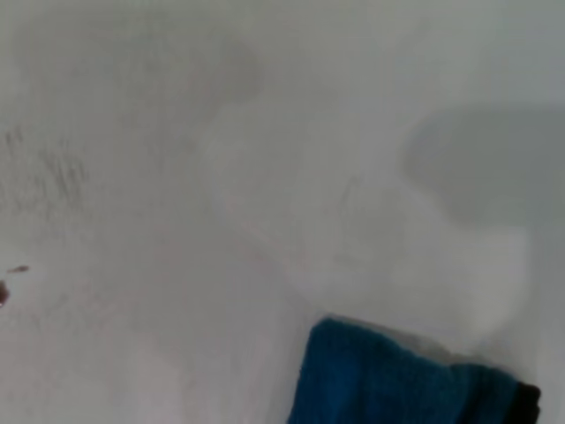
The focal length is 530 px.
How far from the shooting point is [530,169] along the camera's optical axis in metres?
0.235

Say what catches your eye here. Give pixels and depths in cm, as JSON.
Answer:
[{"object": "rag", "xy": [398, 385], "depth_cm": 20.8}]

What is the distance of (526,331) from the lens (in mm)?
221

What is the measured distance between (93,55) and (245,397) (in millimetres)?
171

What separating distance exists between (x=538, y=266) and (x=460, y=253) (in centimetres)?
3.2

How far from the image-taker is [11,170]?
0.243m

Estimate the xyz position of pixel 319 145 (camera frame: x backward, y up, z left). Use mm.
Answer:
(-241, 31, -14)

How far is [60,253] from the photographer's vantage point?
234 millimetres

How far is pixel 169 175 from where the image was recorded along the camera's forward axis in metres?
0.240

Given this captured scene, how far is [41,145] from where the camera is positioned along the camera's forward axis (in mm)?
245

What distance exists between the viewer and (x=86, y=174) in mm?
241

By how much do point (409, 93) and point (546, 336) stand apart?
0.391 ft

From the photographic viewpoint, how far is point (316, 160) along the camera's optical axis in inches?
9.43

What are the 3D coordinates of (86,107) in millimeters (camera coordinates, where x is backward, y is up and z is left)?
(-248, 49, 93)

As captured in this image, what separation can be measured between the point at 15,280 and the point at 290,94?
145 millimetres
